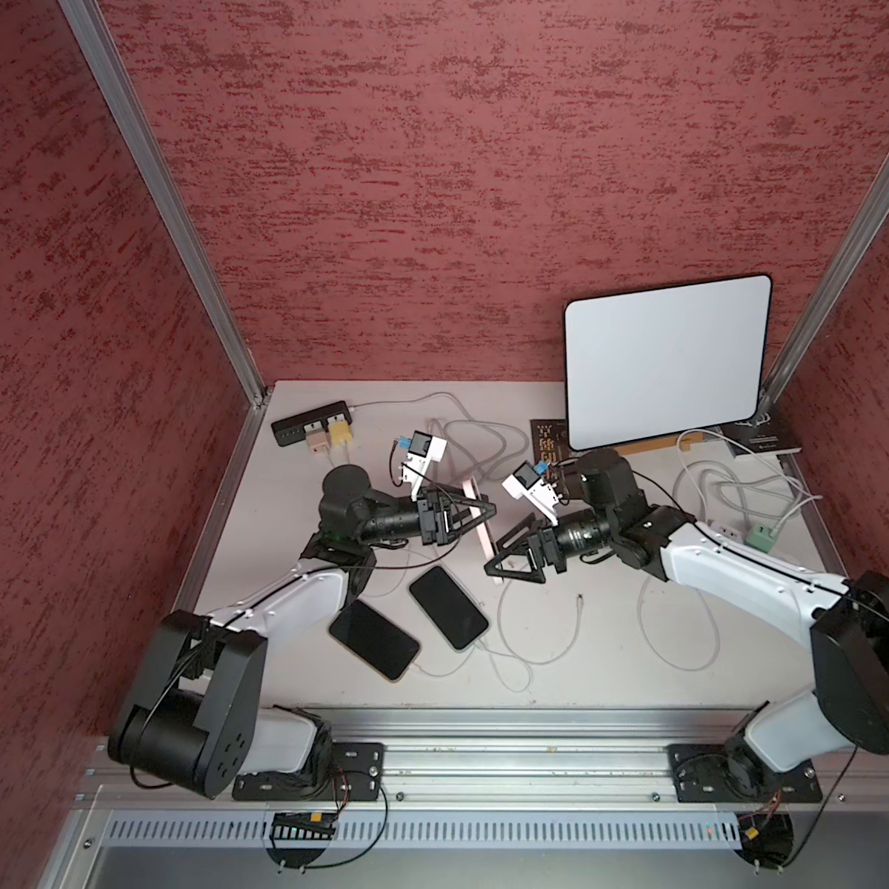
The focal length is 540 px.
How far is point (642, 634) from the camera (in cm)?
88.7
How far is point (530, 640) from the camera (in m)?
0.88
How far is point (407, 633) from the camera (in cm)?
87.8
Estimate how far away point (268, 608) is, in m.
0.52
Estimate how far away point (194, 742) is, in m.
0.42
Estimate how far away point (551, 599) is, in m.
0.92
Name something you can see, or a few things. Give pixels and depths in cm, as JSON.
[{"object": "green-cased phone", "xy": [450, 607], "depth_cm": 89.9}]
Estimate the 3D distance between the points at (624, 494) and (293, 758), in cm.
49.5
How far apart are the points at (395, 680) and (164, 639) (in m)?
0.45
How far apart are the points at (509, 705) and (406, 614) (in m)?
0.22
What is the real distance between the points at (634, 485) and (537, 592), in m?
0.34
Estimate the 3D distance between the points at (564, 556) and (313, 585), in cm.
32.1
